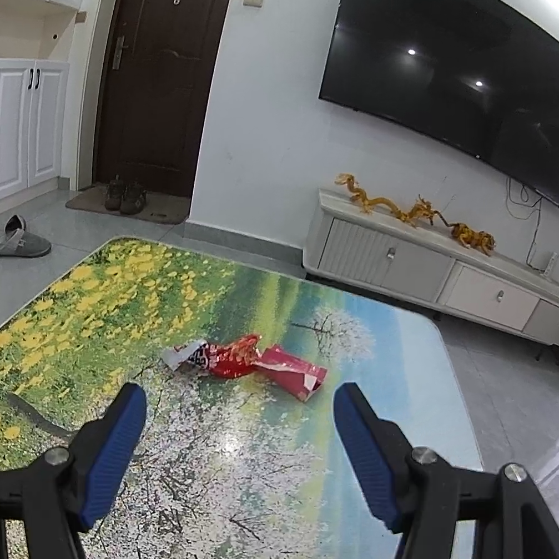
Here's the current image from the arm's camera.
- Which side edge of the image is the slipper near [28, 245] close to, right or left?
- left
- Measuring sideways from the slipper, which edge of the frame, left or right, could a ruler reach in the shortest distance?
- left
